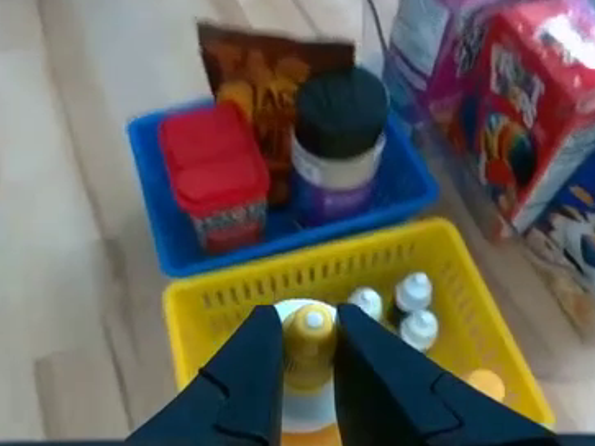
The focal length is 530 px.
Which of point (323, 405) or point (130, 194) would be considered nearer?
point (323, 405)

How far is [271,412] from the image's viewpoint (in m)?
0.065

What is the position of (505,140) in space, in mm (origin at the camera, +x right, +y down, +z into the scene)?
(111, -44, 294)

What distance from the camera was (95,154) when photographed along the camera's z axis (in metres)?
0.377

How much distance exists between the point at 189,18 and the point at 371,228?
0.282m

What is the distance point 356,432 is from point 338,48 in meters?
0.209

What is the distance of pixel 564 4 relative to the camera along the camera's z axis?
0.267 m

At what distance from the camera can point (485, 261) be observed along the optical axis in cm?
33.4

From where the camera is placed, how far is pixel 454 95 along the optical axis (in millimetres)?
319

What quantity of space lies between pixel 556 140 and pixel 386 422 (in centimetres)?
22.5

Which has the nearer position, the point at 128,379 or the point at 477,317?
the point at 477,317

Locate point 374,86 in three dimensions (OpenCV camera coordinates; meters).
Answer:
(0.035, -0.064, 0.254)

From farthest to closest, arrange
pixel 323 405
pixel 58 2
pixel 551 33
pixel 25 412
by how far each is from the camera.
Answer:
pixel 58 2, pixel 25 412, pixel 551 33, pixel 323 405

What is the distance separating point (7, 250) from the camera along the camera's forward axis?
33.3cm

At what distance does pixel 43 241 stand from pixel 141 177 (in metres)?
0.097

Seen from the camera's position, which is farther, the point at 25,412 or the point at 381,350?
the point at 25,412

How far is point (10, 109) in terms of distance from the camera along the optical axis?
402 millimetres

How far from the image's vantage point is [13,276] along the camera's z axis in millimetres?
323

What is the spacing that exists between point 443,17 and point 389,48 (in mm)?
49

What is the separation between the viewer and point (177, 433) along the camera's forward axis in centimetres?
5.8

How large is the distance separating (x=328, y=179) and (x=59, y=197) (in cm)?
19.9

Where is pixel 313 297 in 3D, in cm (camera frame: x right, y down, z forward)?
(0.9, 4.2, 29.8)

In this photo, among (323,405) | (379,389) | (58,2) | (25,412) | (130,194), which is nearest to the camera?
(379,389)
